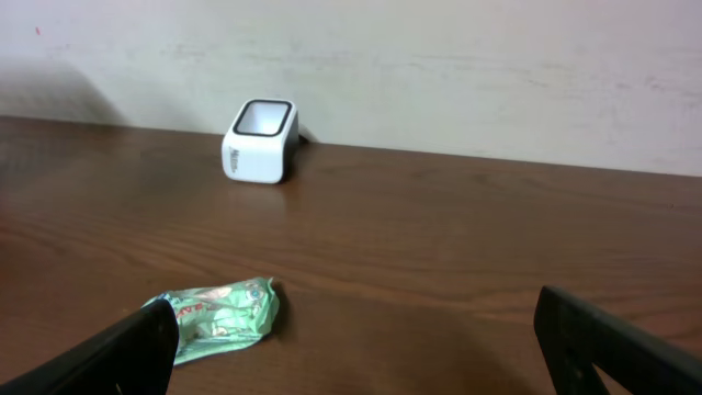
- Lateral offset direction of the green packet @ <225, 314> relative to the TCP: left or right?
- Left
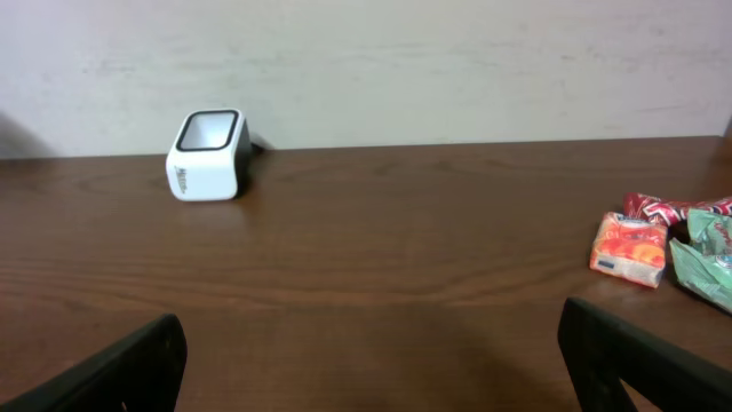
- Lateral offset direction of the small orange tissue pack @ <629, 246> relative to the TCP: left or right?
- Right
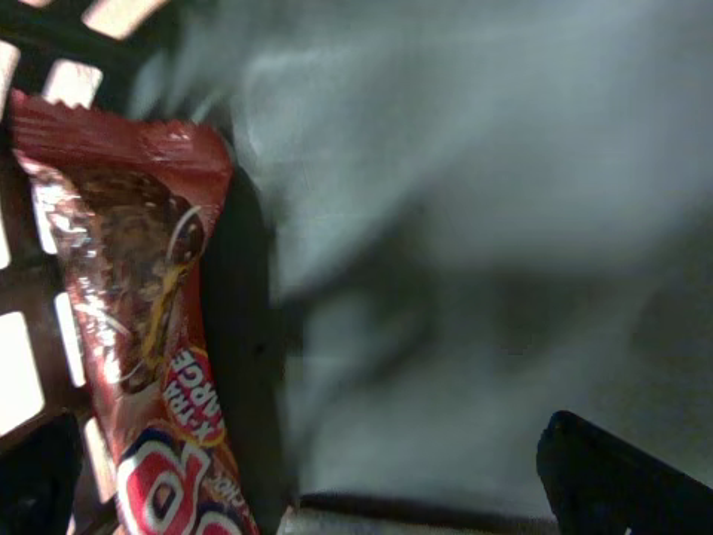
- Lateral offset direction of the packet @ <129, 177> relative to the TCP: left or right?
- Left
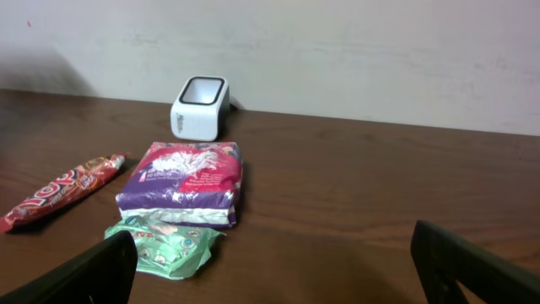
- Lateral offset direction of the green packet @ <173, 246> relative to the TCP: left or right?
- Left
